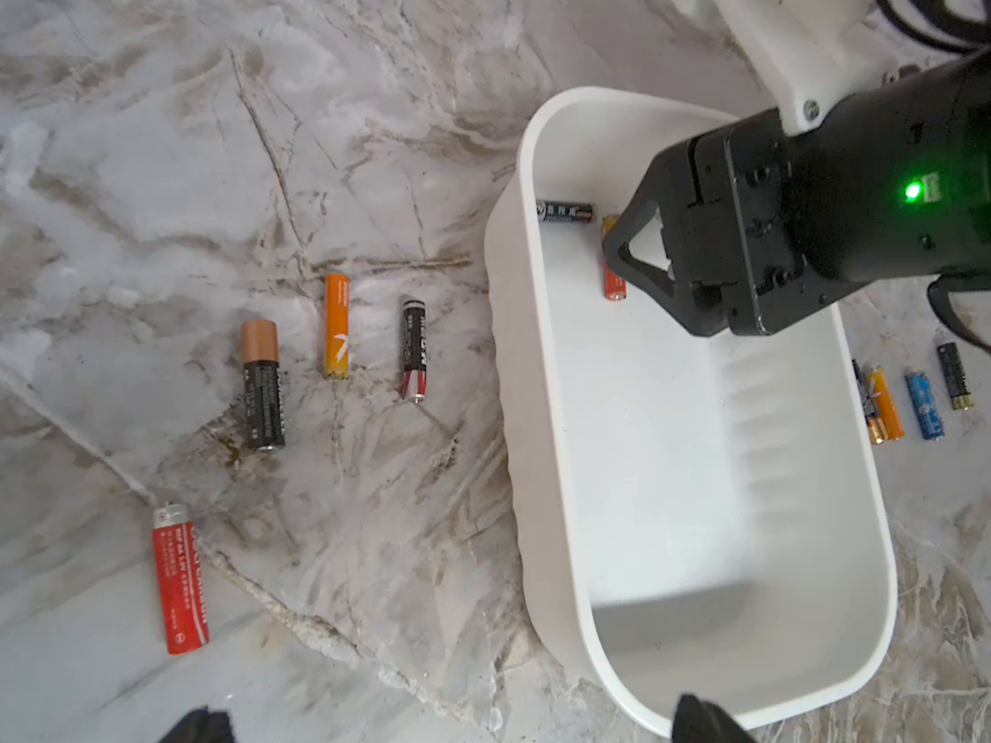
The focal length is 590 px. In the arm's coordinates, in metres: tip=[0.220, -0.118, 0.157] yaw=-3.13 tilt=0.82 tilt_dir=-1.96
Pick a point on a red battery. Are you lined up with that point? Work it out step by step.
Red battery: pixel (181, 577)
Going straight down, the gripper lands at: (308, 645)
Error right in the picture ≈ -0.047 m
Error up in the picture ≈ 0.025 m
Picture right, in the arm's axes = (cos(yaw), sin(yaw)) = (cos(-3.13), sin(-3.13)) = (-1.000, -0.012)
Picture up, in the arm's axes = (-sin(yaw), cos(yaw)) = (0.012, -1.000)
Move = error right · picture right + error up · picture up = -0.047 · (-1.000, -0.012) + 0.025 · (0.012, -1.000) = (0.047, -0.024) m
New position = tip + move = (0.220, -0.118) + (0.047, -0.024) = (0.267, -0.142) m
Length of the move = √(0.047² + (-0.024)²) = 0.053 m
Lined up (within 0.02 m)? 0.053 ≥ 0.02, so no
